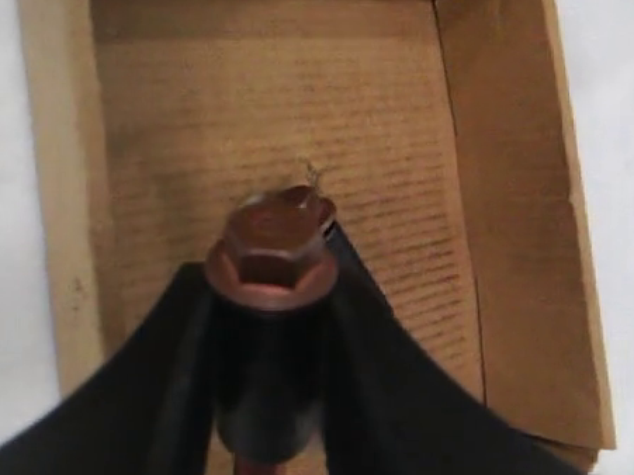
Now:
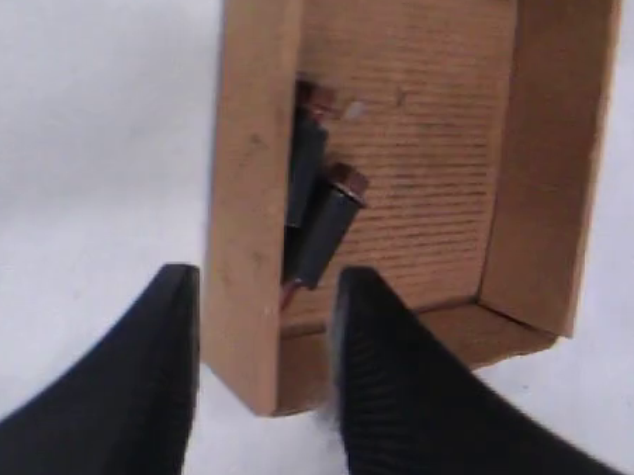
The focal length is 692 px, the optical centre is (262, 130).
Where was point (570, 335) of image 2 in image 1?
[612, 444]
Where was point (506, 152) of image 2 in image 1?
[472, 218]
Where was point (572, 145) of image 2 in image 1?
[547, 193]
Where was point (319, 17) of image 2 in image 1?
[175, 98]
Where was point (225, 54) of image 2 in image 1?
[39, 170]
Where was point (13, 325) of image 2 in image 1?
out of view
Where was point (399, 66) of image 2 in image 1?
[303, 140]
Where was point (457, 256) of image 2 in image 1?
[444, 366]
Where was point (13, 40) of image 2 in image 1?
out of view
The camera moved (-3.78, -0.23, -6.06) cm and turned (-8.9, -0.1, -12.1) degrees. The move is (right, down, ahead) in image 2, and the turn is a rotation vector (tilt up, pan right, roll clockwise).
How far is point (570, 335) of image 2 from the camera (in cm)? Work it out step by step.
Same point in image 1: (612, 444)
Lens distortion: small
Corrected for the turn = (612, 444) rotated by (8.9, 0.1, 12.1) degrees = (534, 384)
Shift in y = 384 - 335 = 49 px
Pixels from centre = 384 - 130 = 254 px
Depth = (focal length * move down - pixels from centre * move ahead) / shift = (692 * (-0.23) - 254 * (-6.06)) / 49 = (-159.16 - (-1539.24)) / 49 = 1380.08 / 49 = 28.2 cm
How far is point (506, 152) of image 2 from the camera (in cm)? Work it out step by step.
Same point in image 1: (472, 218)
Lens distortion: small
Corrected for the turn = (472, 218) rotated by (8.9, 0.1, 12.1) degrees = (459, 152)
Shift in x = 459 - 506 = -47 px
Pixels from centre = 459 - 262 = 197 px
Depth = (focal length * move right - pixels from centre * move ahead) / shift = (692 * (-3.78) - 197 * (-6.06)) / (-47) = (-2615.76 - (-1193.82)) / (-47) = -1421.94 / (-47) = 30.3 cm
